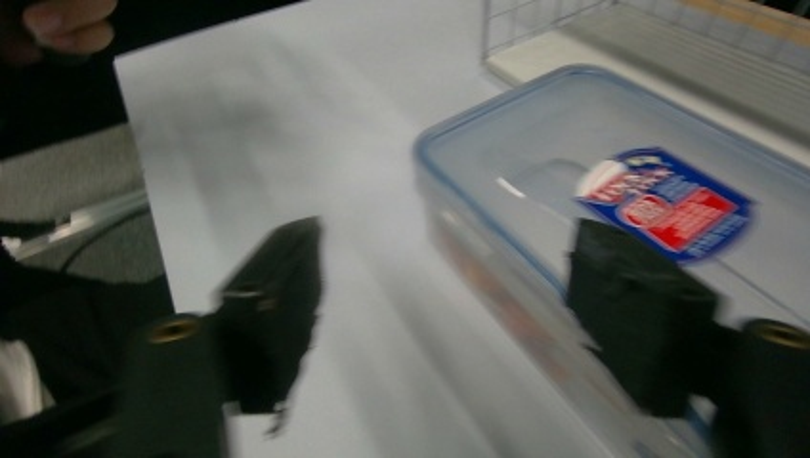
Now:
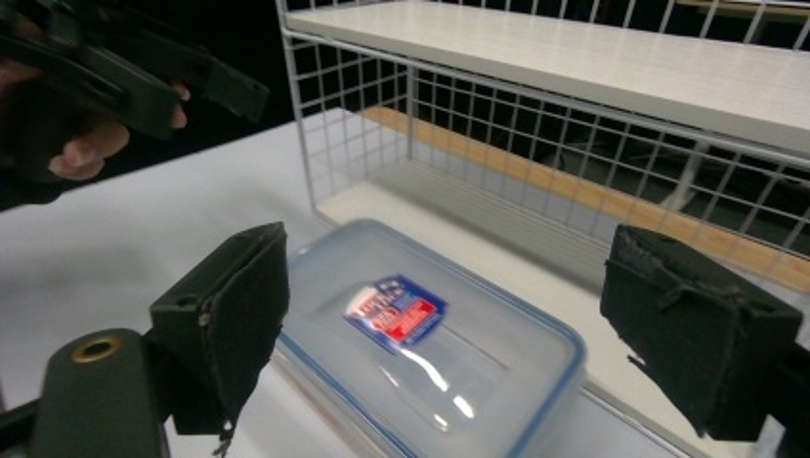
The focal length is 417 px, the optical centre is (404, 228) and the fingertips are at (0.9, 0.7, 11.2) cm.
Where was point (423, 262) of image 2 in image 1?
[694, 133]
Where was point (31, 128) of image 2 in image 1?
out of view
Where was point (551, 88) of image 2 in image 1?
out of view
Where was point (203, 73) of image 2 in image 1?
out of view
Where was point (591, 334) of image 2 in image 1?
out of view
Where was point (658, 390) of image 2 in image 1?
out of view
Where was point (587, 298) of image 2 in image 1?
out of view
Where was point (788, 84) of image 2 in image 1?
out of view
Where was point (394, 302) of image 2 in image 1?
[657, 187]
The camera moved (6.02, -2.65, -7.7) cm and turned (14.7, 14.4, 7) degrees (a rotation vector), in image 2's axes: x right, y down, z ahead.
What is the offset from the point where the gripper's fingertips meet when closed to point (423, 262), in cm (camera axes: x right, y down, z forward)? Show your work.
Match in image 1: (694, 133)
Lens distortion: small
Corrected for the turn = (694, 133) rotated by (-14.7, -14.4, -7) degrees = (548, 223)
Parallax in x = 548 - 423 = 125 px
Pixels from centre = 548 - 404 = 144 px
Depth = (focal length * move right - pixels from centre * move ahead) / parallax = (417 * 6.02 - 144 * (-7.7)) / 125 = (2510.34 - (-1108.8)) / 125 = 3619.14 / 125 = 29.0 cm
Right of the camera = (x - centre x) * depth / focal length = (423 - 404) * 29.0 / 417 = 1.3 cm
Down from the camera = (y - centre y) * depth / focal length = (262 - 228) * 29.0 / 417 = 2.4 cm
From the fingertips = (right, down, depth) - fingertips = (1.3, 2.4, 29.0) - (0.9, 0.7, 11.2) = (0.4, 1.7, 17.8) cm
Between the fingers? no
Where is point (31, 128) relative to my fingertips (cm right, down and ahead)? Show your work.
Match in image 1: out of view, so can't triangulate
Depth: about 21.4 cm
Right of the camera: about -19.3 cm
Down from the camera: about -5.2 cm
From the fingertips = (right, down, depth) - fingertips = (-19.3, -5.2, 21.4) - (0.9, 0.7, 11.2) = (-20.2, -5.9, 10.2) cm
Between the fingers? no
